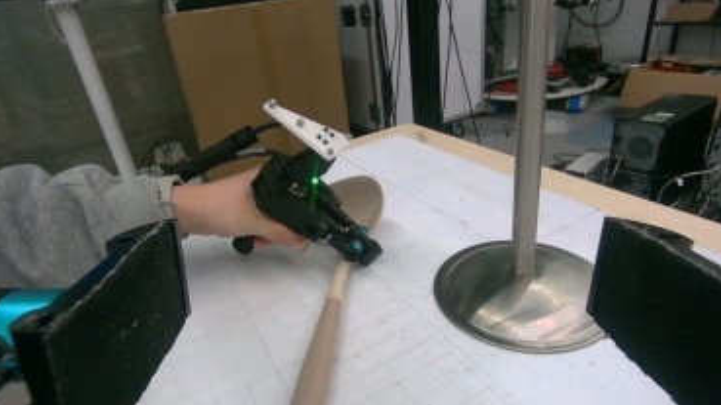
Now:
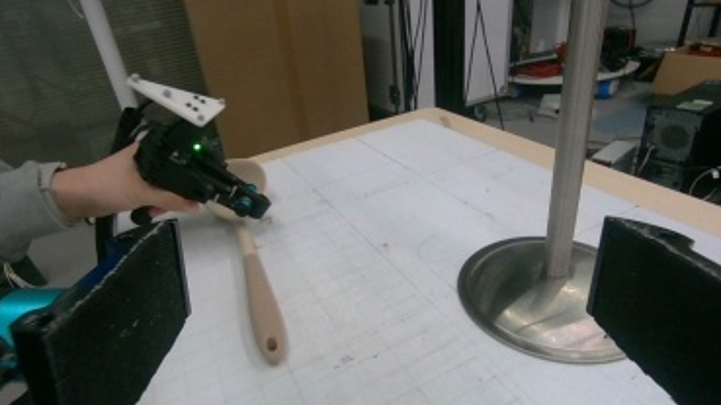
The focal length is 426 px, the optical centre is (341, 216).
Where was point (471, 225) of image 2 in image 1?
[446, 232]
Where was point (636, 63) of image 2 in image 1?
[603, 79]
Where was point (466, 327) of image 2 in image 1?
[441, 325]
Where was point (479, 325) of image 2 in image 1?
[453, 323]
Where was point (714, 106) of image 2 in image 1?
[675, 118]
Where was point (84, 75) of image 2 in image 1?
[65, 98]
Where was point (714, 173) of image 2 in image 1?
[678, 180]
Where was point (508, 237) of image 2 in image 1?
[481, 242]
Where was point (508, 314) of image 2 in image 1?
[481, 312]
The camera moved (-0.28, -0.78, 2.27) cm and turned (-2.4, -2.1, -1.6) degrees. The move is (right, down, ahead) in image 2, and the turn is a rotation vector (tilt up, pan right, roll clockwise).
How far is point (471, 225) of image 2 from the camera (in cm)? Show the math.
In image 1: (446, 232)
Lens distortion: small
Corrected for the turn = (446, 232) rotated by (2.4, 2.1, 1.6) degrees = (462, 217)
Shift in x = 462 − 471 = -9 px, too small to triangulate
Depth by eye ≈ 43.9 cm
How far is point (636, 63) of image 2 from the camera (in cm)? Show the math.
In image 1: (603, 79)
Lens distortion: small
Corrected for the turn = (603, 79) rotated by (2.4, 2.1, 1.6) degrees = (633, 63)
Shift in x = 633 − 636 = -3 px, too small to triangulate
Depth by eye ≈ 318.7 cm
